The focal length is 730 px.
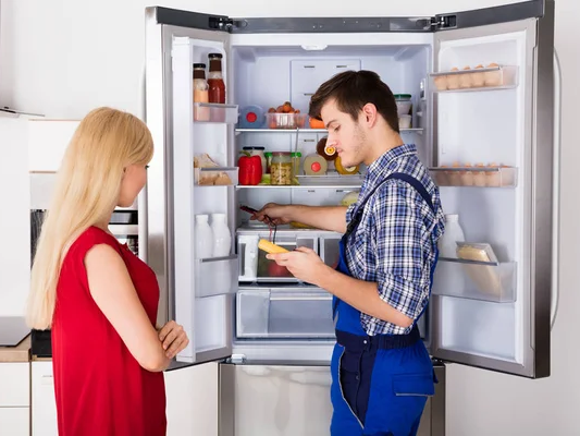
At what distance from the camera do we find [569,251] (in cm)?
329

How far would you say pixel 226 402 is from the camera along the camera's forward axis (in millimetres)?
2650

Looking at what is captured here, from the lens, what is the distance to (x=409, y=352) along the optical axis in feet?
6.59

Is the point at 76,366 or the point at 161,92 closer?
the point at 76,366

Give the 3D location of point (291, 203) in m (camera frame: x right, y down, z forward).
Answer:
(0.00, -0.06, 3.06)

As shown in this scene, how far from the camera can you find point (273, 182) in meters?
2.88

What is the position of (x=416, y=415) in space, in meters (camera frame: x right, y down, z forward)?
(0.35, 0.54, 2.00)

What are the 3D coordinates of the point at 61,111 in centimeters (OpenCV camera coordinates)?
(-100, -47, 318)

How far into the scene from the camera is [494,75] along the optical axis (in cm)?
239

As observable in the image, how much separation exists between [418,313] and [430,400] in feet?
2.81

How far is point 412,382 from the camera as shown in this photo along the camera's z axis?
1.98 meters

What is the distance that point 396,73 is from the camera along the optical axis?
2.97 m

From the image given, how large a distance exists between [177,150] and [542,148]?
1171 millimetres

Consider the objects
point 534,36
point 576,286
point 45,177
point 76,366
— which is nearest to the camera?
point 76,366

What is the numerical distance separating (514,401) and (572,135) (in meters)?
1.23

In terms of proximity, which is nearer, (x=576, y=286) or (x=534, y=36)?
(x=534, y=36)

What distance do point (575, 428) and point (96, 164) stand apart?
2727 millimetres

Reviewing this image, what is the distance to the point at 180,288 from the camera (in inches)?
94.7

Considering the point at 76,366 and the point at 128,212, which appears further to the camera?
the point at 128,212

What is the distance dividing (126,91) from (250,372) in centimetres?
137

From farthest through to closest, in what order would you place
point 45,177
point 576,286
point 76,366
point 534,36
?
point 576,286, point 45,177, point 534,36, point 76,366

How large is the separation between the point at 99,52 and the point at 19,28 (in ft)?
1.19

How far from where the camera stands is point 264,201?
305cm
